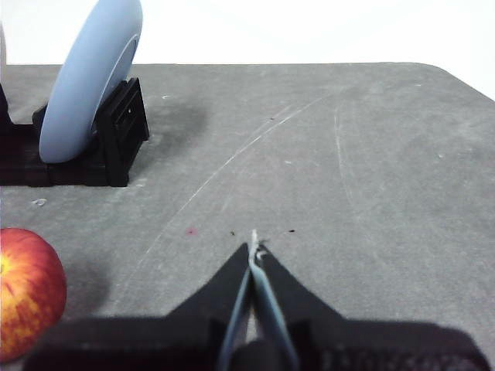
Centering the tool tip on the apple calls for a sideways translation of 0.121 m left.
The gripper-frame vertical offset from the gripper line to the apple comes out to 0.050 m down.
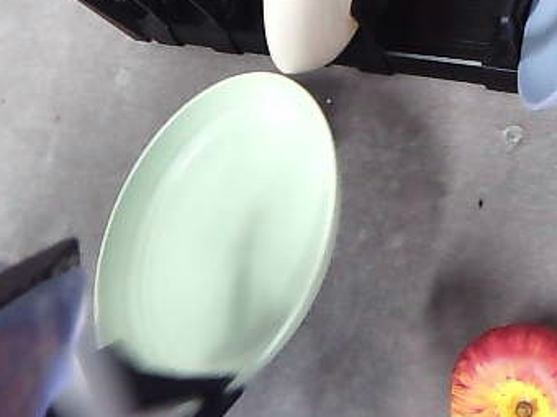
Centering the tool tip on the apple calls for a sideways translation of 0.085 m right.
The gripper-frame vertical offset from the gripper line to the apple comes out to 0.161 m down.
